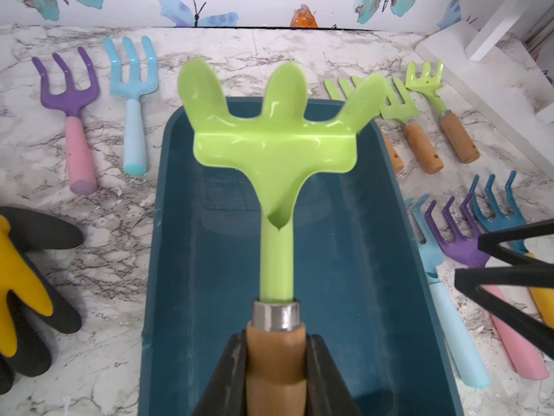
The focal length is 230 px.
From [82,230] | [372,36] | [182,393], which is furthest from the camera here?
[372,36]

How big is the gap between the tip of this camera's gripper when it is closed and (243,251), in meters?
0.19

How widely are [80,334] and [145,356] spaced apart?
11.3 cm

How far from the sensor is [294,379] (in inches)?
2.87

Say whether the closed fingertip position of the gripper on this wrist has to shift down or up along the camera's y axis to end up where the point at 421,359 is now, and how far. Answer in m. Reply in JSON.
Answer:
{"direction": "down", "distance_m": 0.086}

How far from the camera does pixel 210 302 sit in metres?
0.25

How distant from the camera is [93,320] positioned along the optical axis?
0.762 feet

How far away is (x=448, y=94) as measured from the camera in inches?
17.37

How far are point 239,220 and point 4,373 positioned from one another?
0.25m

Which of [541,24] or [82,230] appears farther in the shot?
[541,24]

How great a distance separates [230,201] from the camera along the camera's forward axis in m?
0.30

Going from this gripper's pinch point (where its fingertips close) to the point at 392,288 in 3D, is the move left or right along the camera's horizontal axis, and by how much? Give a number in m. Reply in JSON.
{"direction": "right", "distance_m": 0.130}

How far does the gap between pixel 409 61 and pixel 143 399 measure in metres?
0.61

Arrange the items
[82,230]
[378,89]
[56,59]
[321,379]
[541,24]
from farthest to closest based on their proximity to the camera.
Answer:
[541,24] → [56,59] → [82,230] → [378,89] → [321,379]

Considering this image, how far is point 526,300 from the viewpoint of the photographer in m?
0.31

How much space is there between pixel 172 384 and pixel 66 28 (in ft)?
1.65

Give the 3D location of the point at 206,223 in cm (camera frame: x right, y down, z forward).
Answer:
(-8.6, 1.8, 28.2)

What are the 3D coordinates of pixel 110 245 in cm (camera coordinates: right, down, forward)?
(-19.1, 4.0, 26.2)

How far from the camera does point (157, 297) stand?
7.41 inches

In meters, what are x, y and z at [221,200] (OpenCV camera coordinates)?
(-0.071, -0.008, 0.295)

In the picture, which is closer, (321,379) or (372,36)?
(321,379)

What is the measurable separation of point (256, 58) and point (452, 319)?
0.46 m

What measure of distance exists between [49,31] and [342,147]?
1.695ft

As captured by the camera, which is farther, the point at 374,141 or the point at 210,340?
the point at 374,141

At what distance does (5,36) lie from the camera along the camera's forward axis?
0.34 meters

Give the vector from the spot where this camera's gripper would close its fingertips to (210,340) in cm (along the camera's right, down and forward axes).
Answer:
(-6.8, 7.9, 14.7)

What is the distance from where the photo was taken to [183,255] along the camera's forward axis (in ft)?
0.83
